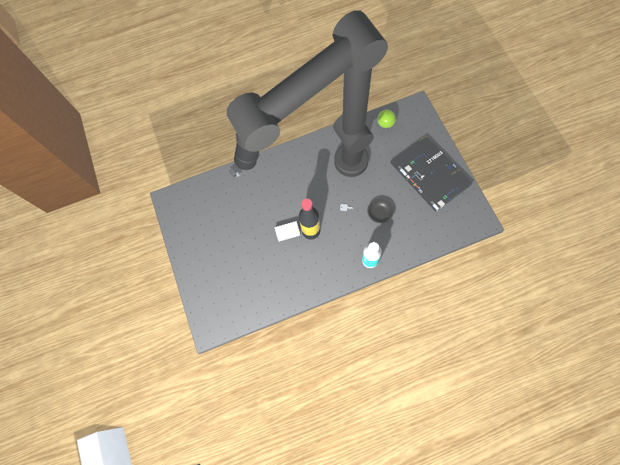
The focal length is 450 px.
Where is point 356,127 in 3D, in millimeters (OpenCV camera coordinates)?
(131, -297, 1285)

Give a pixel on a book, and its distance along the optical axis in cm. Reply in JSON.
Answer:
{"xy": [431, 173], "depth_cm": 150.7}

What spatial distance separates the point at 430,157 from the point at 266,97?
737 millimetres

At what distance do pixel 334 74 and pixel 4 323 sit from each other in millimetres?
2226

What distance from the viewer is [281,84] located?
987mm

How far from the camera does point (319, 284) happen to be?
4.660ft

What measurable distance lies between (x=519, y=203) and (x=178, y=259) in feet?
5.829

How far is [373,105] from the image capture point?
8.549ft

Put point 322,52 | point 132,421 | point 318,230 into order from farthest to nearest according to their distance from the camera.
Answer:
point 132,421 > point 318,230 > point 322,52

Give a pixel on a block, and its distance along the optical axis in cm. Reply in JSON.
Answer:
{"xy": [287, 231], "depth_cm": 144.8}

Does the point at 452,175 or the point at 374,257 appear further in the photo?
the point at 452,175

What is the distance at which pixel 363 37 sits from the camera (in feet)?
3.163

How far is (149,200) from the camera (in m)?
2.486

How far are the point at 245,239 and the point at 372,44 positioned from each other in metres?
0.752

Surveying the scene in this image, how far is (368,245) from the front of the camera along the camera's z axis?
133.7 cm

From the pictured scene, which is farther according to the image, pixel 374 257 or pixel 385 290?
pixel 385 290

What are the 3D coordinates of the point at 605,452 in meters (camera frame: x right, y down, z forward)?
(1.284, 0.958, 1.971)

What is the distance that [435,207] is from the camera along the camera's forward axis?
1.467 metres

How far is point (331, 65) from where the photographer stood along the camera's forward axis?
38.66 inches

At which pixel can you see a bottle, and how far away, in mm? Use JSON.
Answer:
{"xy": [371, 255], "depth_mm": 1323}
